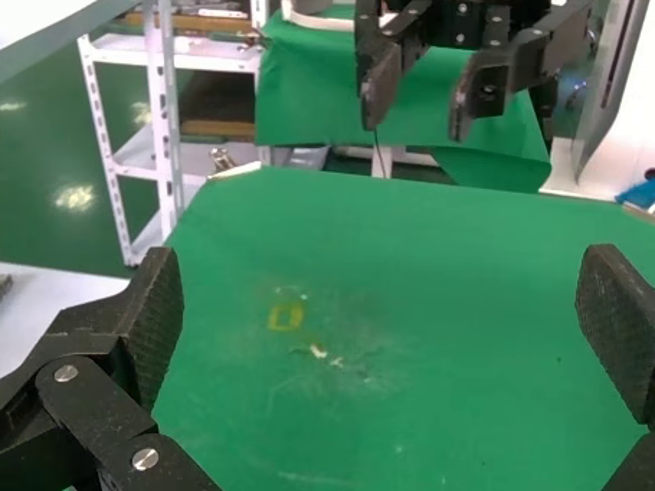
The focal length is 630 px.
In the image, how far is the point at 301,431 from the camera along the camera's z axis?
1.587 feet

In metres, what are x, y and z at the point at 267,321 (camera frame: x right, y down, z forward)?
(-0.056, 0.070, 0.582)

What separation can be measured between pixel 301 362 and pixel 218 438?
3.98 inches

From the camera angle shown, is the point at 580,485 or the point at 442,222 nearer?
the point at 580,485

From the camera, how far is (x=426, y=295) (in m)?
0.623

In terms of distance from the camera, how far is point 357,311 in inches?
23.62

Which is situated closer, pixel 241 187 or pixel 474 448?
pixel 474 448

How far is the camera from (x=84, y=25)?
47.1 cm

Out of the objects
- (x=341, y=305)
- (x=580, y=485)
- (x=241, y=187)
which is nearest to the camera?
(x=580, y=485)

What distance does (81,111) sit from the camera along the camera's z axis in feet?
8.505

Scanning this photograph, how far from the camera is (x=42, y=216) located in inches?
77.54

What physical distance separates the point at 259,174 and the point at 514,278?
0.339 m

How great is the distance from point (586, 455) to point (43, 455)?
18.17 inches

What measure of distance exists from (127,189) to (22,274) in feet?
4.256

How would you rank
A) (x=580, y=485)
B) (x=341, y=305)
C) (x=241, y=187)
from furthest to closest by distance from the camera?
(x=241, y=187)
(x=341, y=305)
(x=580, y=485)

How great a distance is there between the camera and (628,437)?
49.2cm

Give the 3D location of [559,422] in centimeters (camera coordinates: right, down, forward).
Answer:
(18.5, 14.1, 50.1)

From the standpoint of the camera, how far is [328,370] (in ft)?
1.761

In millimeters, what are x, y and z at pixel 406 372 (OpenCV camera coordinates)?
(68, 108, 538)

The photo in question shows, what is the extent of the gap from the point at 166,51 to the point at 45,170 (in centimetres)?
176.8

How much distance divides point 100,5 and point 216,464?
0.362m

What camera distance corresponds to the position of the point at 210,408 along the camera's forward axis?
1.635 feet

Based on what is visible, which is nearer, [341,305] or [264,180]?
[341,305]
